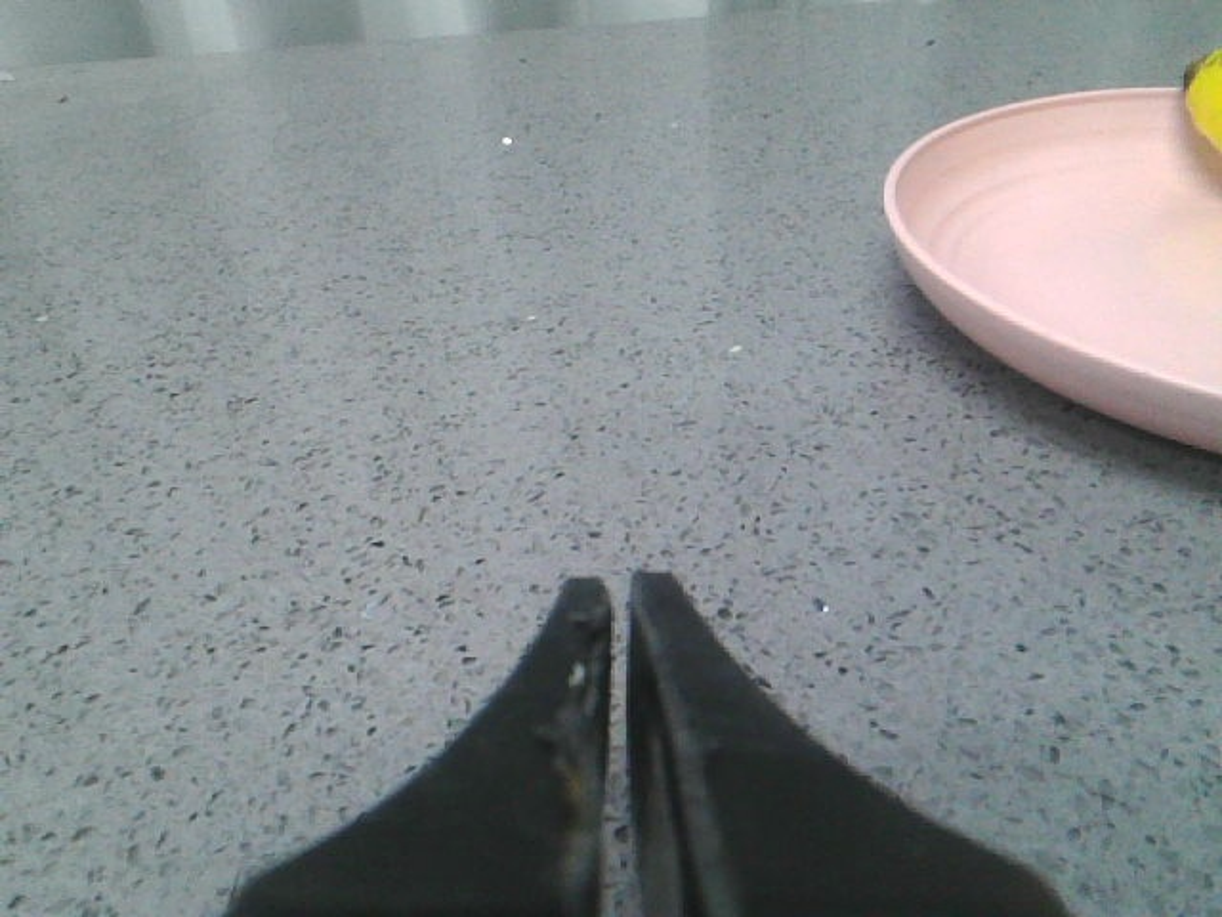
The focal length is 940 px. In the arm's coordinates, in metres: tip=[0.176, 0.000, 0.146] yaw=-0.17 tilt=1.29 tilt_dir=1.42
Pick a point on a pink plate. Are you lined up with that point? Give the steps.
Pink plate: at (1070, 251)
Going straight down, the gripper lands at: (614, 861)
Error right in the picture: about 0.136 m
Error up in the picture: about 0.183 m
Picture right, in the arm's axes = (cos(yaw), sin(yaw)) = (cos(-0.17), sin(-0.17)) = (0.986, -0.169)
Picture up, in the arm's axes = (-sin(yaw), cos(yaw)) = (0.169, 0.986)
Move = error right * picture right + error up * picture up = 0.136 * (0.986, -0.169) + 0.183 * (0.169, 0.986) = (0.165, 0.157) m
Goal = tip + move = (0.176, 0.000) + (0.165, 0.157) = (0.341, 0.157) m
Distance to move = sqrt(0.165^2 + 0.157^2) = 0.228 m
Lined up (within 0.02 m)? 0.228 >= 0.02, so no
